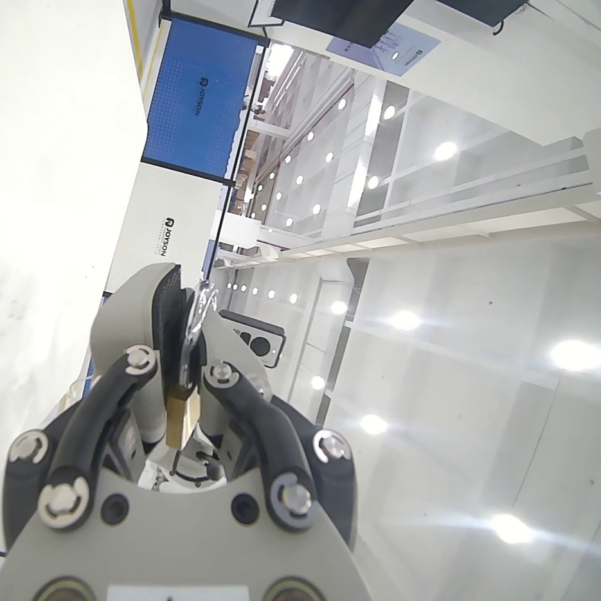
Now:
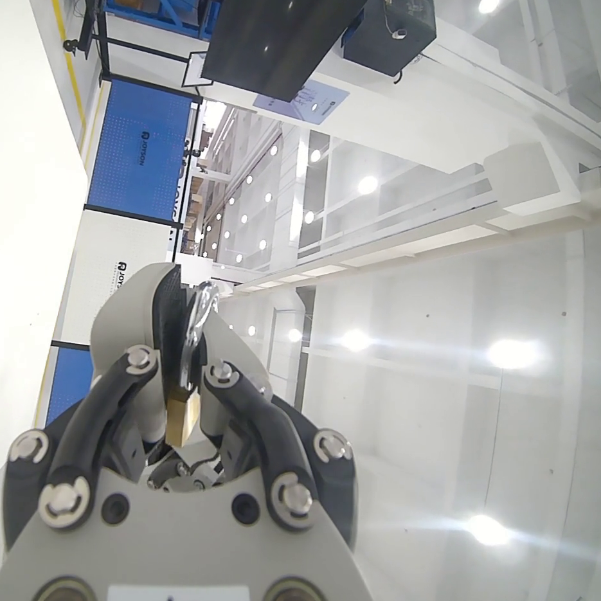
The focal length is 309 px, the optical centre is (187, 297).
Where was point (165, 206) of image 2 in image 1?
[218, 161]
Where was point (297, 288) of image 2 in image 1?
[348, 259]
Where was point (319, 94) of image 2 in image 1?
[404, 41]
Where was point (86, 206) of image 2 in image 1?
[141, 159]
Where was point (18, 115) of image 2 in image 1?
[87, 49]
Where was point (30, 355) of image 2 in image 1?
[82, 309]
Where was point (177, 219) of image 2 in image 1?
[229, 176]
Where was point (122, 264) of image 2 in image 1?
[170, 220]
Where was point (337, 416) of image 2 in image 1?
[373, 394]
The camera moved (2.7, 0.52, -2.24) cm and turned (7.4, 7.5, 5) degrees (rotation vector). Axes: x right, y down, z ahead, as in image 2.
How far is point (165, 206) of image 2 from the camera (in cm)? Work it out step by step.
Match in image 1: (218, 161)
Lens distortion: small
Without the rotation = (218, 161) rotated by (-7.4, -7.5, -5) degrees = (167, 206)
Disparity in x = 167 - 165 = 2 px, too small to triangulate
Depth ≈ 327.1 cm
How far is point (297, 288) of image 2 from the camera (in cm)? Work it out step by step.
Match in image 1: (348, 259)
Lens distortion: small
Without the rotation = (348, 259) rotated by (-7.4, -7.5, -5) degrees = (296, 289)
Disparity in x = 296 - 297 = -1 px, too small to triangulate
Depth ≈ 957.3 cm
